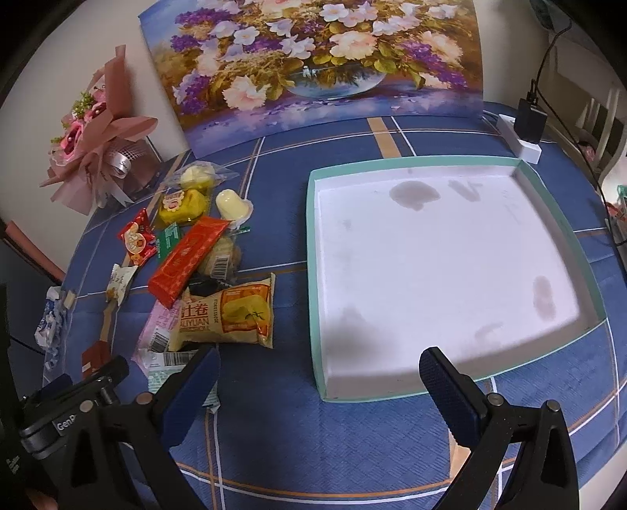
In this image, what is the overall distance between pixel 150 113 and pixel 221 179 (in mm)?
332

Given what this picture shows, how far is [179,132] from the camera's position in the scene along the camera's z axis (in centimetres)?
42.5

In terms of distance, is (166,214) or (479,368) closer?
(479,368)

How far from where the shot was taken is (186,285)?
225 millimetres

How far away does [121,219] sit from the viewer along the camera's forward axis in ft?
1.312

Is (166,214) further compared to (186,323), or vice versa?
(166,214)

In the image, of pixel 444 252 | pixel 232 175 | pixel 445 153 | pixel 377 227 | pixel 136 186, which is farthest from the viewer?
pixel 136 186

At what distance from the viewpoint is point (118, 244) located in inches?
13.78

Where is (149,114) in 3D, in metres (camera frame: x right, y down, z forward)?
(-0.391, -0.376, 0.362)

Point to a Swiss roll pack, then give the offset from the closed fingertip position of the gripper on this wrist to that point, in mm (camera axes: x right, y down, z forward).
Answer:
[231,314], offset (-70, -6, 55)

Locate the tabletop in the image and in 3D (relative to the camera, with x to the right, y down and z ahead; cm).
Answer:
[352,462], at (2.6, 13.9, 13.8)

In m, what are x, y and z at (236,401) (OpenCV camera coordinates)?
(-0.070, 0.109, 0.179)

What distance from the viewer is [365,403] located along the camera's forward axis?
0.159m

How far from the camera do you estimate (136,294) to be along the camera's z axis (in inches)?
10.63

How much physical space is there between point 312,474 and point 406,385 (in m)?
0.102

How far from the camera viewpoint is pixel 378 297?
0.196 metres

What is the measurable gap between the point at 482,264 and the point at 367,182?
15.6 centimetres

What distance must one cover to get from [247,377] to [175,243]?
0.185 m

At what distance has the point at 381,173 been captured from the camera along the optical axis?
25.2 cm
